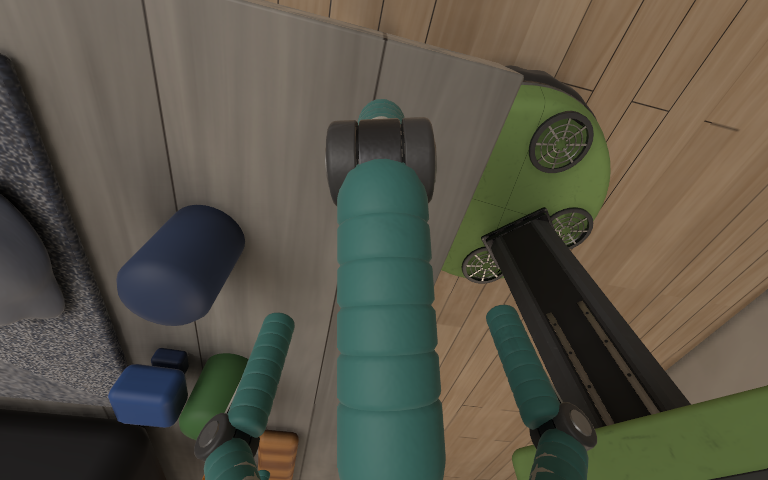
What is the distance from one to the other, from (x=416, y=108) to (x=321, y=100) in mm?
55

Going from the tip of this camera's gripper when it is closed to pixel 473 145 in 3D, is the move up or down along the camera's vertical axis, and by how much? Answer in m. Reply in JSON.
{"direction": "up", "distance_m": 0.070}

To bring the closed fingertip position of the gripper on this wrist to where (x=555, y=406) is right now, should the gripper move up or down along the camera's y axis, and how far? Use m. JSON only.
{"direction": "down", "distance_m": 0.044}

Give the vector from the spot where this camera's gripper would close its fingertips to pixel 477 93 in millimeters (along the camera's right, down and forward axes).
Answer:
(52, -95, 54)

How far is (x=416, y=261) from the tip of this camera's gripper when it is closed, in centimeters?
9.0

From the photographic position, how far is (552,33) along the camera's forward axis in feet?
2.648

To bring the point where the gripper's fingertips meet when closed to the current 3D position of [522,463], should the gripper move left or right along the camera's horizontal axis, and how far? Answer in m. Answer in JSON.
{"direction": "right", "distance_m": 0.137}

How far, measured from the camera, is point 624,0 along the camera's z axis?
770mm

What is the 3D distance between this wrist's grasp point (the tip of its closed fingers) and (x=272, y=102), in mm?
125

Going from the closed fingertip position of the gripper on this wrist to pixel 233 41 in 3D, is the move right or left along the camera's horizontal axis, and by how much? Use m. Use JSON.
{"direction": "left", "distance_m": 0.080}

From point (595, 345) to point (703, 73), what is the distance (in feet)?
2.805

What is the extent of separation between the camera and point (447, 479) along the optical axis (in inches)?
97.31

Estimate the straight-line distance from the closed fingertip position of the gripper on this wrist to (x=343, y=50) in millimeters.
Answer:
121

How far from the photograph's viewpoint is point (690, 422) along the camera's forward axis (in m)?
0.281

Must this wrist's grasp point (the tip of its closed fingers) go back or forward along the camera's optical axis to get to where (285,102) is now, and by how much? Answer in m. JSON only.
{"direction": "forward", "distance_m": 0.055}

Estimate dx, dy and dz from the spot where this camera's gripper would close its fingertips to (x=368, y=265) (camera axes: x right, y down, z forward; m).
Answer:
(-0.003, -0.008, -0.091)

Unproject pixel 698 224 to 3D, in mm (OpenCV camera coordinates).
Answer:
(1103, -54, 1143)

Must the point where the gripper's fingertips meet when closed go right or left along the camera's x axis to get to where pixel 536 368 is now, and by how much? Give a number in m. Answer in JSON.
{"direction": "right", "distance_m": 0.054}

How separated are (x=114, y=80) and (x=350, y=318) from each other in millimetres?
224

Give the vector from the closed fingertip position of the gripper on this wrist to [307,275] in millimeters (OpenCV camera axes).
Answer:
(-64, 18, 133)
